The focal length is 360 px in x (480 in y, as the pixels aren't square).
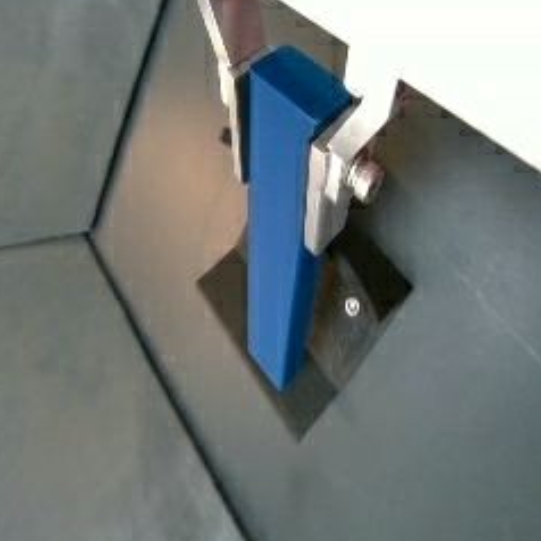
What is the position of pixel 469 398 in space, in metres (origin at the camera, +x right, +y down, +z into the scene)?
(0.122, 0.059, 0.216)

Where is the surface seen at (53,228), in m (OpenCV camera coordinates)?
(-0.255, -0.037, 0.413)

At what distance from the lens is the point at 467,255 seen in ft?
0.688

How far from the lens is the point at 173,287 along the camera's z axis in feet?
1.157

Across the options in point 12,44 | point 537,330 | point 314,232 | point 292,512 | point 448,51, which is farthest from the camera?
point 12,44

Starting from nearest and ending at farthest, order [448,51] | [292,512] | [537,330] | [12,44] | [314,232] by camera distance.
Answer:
[448,51]
[314,232]
[537,330]
[292,512]
[12,44]

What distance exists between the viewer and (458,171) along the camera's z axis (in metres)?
0.208

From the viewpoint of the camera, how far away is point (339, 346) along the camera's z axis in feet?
0.828

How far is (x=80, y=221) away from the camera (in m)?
0.410

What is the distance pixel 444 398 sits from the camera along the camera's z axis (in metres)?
0.224

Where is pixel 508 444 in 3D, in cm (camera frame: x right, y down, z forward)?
(13.9, 7.6, 20.7)

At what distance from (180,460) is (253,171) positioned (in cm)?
27.0

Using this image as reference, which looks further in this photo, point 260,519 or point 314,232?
point 260,519

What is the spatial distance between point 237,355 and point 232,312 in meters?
0.052

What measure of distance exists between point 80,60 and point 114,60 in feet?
0.106

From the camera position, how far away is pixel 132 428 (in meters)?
0.351

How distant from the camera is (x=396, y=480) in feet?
0.806

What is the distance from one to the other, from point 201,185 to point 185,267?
0.062 m

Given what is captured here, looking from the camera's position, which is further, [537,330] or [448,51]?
[537,330]

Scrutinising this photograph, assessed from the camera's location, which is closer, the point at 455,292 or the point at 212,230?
the point at 455,292

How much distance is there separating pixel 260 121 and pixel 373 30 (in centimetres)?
6.3

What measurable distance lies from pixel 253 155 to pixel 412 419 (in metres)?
0.178

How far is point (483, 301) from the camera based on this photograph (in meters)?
0.207
